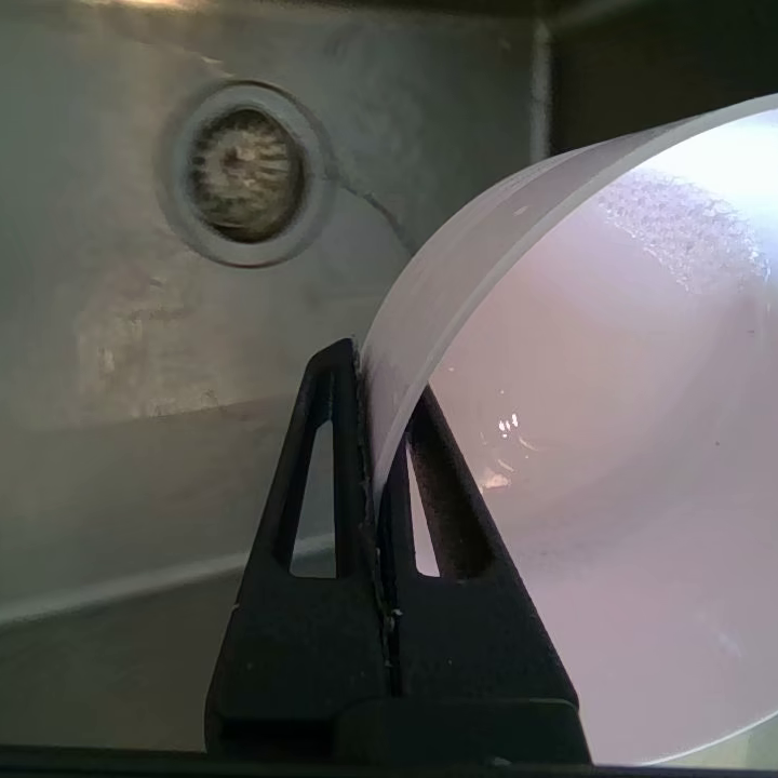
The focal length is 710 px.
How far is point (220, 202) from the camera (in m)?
0.468
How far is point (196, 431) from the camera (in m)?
0.479
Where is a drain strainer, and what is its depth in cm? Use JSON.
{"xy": [246, 165], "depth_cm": 47.1}
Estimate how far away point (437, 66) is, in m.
0.511
